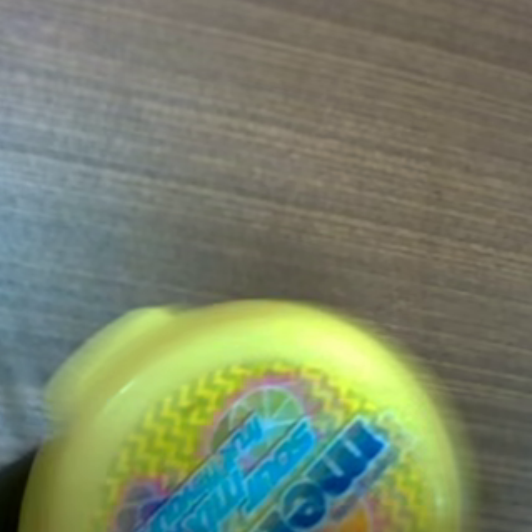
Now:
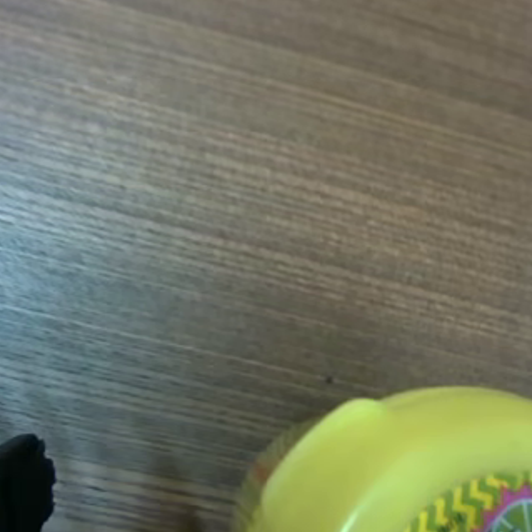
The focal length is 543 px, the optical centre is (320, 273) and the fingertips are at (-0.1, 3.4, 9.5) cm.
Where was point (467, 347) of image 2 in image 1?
[388, 268]
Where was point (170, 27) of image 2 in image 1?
out of view
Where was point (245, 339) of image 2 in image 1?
[175, 269]
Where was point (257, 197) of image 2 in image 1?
[183, 137]
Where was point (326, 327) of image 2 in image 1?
[251, 255]
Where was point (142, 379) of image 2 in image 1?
[78, 310]
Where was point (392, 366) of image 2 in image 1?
[316, 288]
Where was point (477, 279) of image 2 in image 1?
[398, 205]
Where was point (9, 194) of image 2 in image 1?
out of view
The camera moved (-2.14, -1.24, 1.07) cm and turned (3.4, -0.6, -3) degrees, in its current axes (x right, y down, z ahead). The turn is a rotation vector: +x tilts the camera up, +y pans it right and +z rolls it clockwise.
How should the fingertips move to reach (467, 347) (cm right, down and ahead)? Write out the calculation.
In image 1: (388, 268)
Lens distortion: small
With the camera's turn undone = (388, 268) rotated by (-3.4, 0.6, 3) degrees = (393, 304)
Parallax in x = 393 - 467 = -74 px
Pixels from centre = 393 - 320 = 73 px
Depth = (focal length × move right - pixels from centre × move ahead) / parallax = (543 × (-2.14) - 73 × 1.07) / (-74) = (-1162.02 - 78.11) / (-74) = -1240.13 / (-74) = 16.8 cm
Right of the camera = (x - centre x) × depth / focal length = (467 - 320) × 16.8 / 543 = 4.5 cm
Down from the camera = (y - centre y) × depth / focal length = (347 - 273) × 16.8 / 543 = 2.3 cm
From the fingertips = (right, down, depth) - fingertips = (4.5, 2.3, 16.8) - (-0.1, 3.4, 9.5) = (4.6, -1.1, 7.3) cm
Between the fingers? no
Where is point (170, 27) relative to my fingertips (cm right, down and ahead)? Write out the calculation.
In image 1: out of view, so can't triangulate
Estimated depth ≈ 18.5 cm
Right of the camera = (x - centre x) × depth / focal length = (170 - 320) × 18.5 / 543 = -5.1 cm
Down from the camera = (y - centre y) × depth / focal length = (27 - 273) × 18.5 / 543 = -8.4 cm
From the fingertips = (right, down, depth) - fingertips = (-5.1, -8.4, 18.5) - (-0.1, 3.4, 9.5) = (-5.0, -11.8, 9.0) cm
Between the fingers? no
